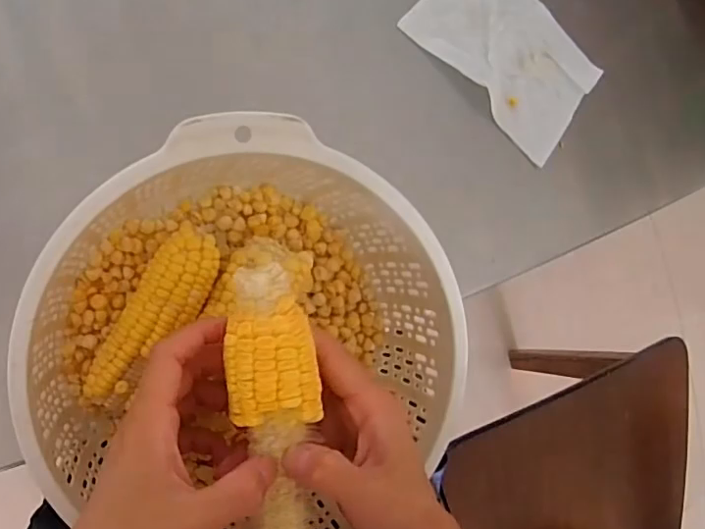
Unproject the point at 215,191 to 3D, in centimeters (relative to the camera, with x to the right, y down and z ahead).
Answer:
(-8.2, -4.5, 36.0)

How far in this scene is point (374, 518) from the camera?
0.876 ft

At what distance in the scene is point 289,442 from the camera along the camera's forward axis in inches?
10.68

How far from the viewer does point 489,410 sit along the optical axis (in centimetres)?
117.6

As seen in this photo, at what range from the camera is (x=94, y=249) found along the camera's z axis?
1.078 ft

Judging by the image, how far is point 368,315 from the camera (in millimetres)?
401

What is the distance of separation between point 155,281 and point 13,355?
0.293 feet

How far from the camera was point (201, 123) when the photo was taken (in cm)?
27.8

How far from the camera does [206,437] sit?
0.305 metres

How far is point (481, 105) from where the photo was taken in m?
0.462

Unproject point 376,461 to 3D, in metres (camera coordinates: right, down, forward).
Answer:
(0.014, 0.093, 0.280)

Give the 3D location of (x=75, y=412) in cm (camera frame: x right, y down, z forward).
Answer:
(-16.6, 9.1, 33.2)

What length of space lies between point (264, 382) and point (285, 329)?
0.082ft

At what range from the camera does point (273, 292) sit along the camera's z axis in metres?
0.268
